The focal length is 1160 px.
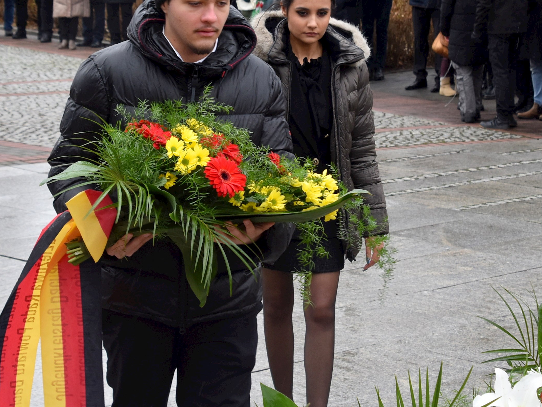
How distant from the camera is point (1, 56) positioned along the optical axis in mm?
17068

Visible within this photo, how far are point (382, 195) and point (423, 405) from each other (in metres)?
2.10

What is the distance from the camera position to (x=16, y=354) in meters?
2.96

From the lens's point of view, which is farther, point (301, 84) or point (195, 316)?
point (301, 84)

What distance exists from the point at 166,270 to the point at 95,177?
0.42m

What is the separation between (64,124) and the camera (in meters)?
3.19

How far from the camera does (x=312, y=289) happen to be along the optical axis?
440 centimetres

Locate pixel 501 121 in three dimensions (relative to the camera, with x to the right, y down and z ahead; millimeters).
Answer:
(2487, -886, 12465)

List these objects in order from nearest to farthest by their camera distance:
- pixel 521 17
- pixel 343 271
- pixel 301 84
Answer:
pixel 301 84
pixel 343 271
pixel 521 17

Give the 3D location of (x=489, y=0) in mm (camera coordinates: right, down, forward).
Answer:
(2308, -2133, 12130)

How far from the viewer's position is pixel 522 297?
6156 millimetres

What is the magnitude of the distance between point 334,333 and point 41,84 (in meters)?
10.6

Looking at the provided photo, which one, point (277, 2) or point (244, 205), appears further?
point (277, 2)

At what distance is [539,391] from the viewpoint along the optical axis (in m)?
2.67

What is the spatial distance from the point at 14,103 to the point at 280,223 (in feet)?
34.3

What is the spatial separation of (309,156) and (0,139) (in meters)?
7.11

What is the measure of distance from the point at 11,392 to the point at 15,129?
881 cm

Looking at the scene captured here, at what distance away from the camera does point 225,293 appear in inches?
124

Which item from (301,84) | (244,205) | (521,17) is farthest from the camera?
(521,17)

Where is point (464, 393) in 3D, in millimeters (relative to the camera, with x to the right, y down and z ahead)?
(601, 587, 3620)

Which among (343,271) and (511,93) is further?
(511,93)

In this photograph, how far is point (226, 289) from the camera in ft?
10.4

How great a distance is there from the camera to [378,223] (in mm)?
4391
